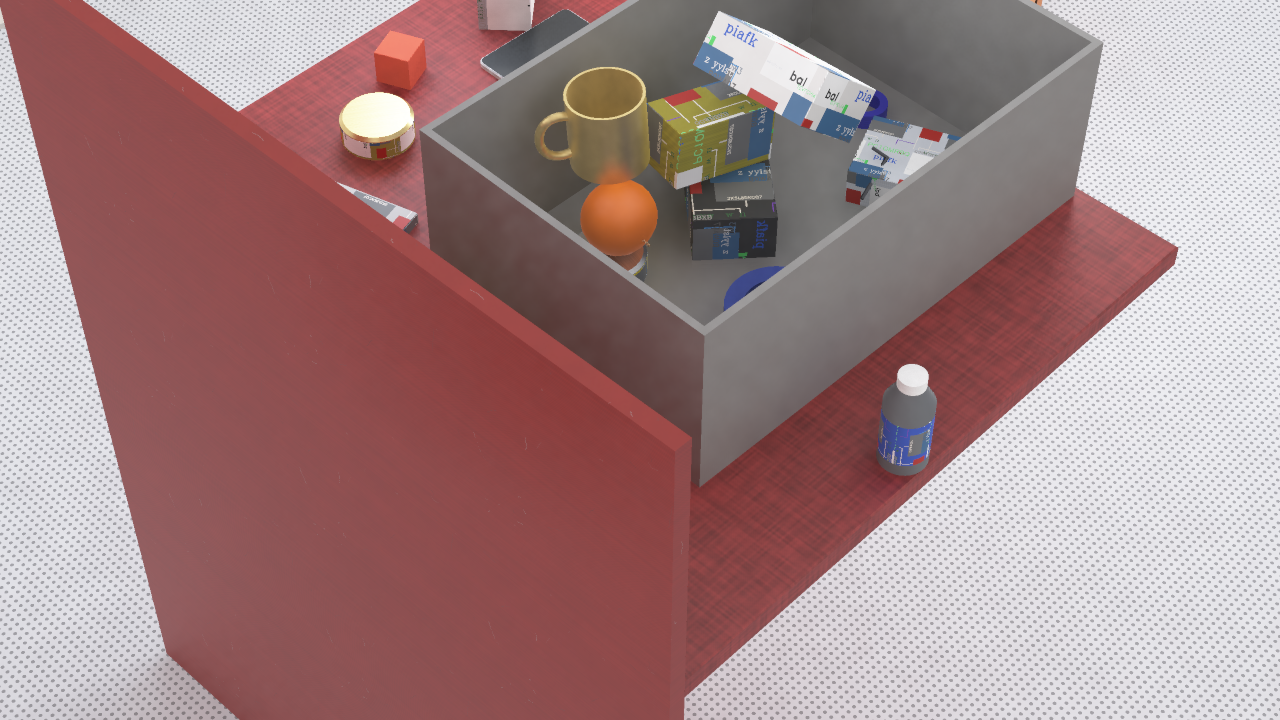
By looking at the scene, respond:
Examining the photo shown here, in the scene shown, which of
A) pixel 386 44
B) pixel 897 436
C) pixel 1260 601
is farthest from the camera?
pixel 1260 601

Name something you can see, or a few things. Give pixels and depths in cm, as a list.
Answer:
- bottle (906,422): 223.0 cm
- can (377,126): 258.8 cm

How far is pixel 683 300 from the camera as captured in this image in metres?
2.449

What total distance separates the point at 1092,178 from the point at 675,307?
182.7cm

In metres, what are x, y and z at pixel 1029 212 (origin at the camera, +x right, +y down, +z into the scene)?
(0.425, -0.161, 2.501)

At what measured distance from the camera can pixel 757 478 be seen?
7.501ft

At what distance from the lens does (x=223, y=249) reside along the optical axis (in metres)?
2.257

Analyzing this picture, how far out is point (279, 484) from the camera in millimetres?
2497

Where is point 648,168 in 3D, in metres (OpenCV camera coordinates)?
(0.010, -0.216, 2.589)

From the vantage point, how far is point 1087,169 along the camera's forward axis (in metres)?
3.818

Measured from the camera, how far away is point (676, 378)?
7.206 feet

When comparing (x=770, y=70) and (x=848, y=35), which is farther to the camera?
(x=848, y=35)

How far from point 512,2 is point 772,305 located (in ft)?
2.347

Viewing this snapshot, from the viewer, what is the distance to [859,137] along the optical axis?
2625 millimetres

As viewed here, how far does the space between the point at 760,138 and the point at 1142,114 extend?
5.315 feet

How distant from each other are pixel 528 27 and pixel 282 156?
739 millimetres

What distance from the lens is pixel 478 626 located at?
7.607ft

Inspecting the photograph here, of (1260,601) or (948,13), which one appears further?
(1260,601)
